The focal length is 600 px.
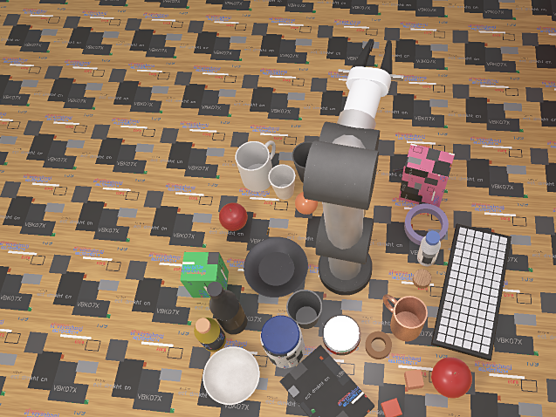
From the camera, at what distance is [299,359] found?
1.303 metres

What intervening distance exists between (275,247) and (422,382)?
1.499ft

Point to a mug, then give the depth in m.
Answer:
[408, 316], 1.338 m

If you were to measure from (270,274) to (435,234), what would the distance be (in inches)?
15.56

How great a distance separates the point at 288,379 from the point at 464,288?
44.6 cm

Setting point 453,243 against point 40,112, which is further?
point 40,112

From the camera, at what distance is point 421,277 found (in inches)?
53.45

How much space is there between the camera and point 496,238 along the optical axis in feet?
4.543

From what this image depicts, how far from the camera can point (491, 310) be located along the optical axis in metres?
1.311

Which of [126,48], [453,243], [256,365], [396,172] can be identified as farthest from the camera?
[126,48]

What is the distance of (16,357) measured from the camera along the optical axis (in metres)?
1.397

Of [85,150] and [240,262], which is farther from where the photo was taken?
[85,150]

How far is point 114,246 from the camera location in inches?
58.99

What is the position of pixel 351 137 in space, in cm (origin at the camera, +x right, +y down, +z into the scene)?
(13.2, -12.8, 107.0)

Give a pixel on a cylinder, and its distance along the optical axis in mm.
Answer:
(422, 278), 1356 mm

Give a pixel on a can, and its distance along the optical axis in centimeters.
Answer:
[341, 335], 130.4 centimeters

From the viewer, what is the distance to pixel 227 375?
4.339ft

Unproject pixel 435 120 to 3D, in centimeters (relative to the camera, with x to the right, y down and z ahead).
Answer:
(41.6, -23.3, 156.8)

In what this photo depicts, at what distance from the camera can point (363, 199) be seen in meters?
0.915

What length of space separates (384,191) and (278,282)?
353 millimetres
